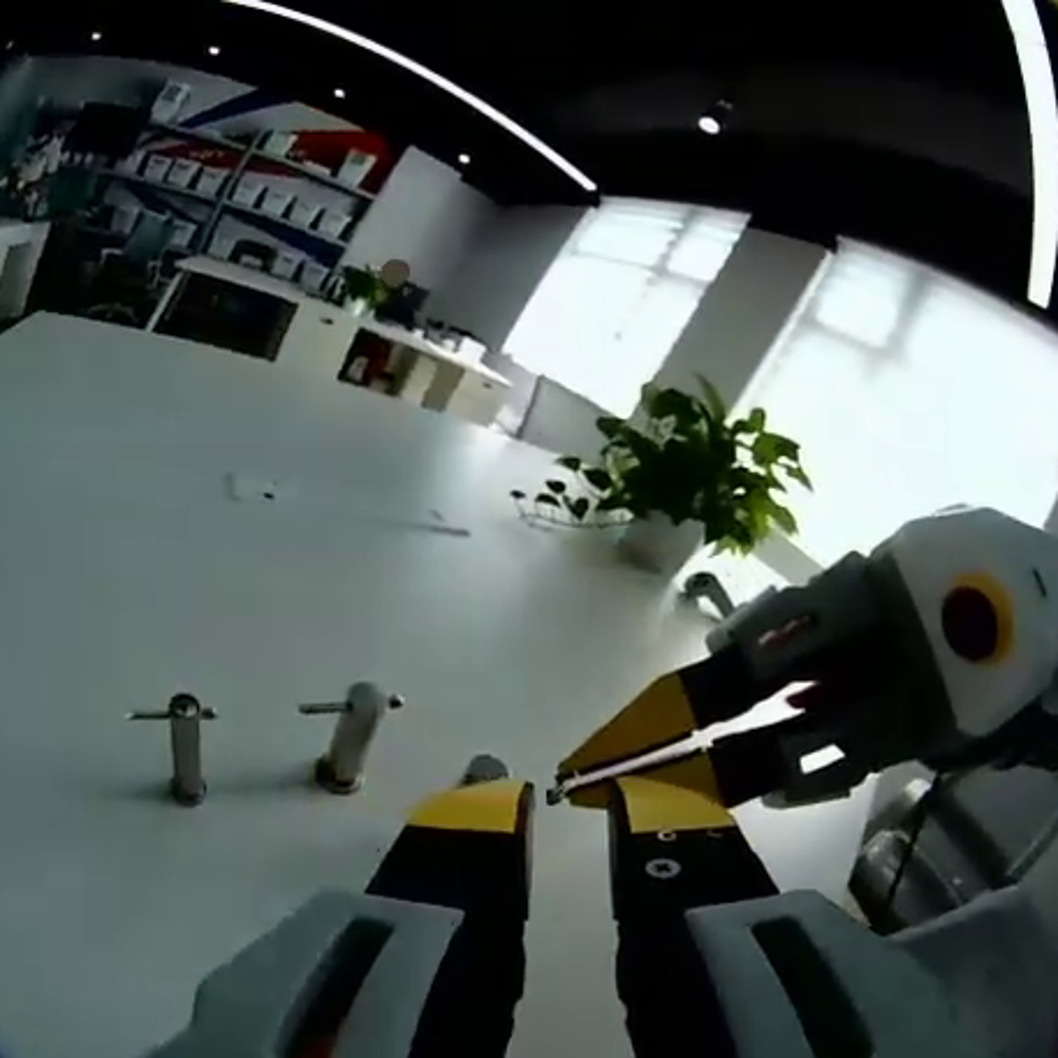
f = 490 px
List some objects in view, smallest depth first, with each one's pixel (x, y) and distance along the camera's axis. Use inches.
1. green potted plant: [681, 475]; 32.0 in
2. white cabinet: [318, 336]; 91.6 in
3. white desk: [320, 334]; 91.8 in
4. green potted plant: [364, 290]; 104.9 in
5. small white object: [276, 200]; 122.4 in

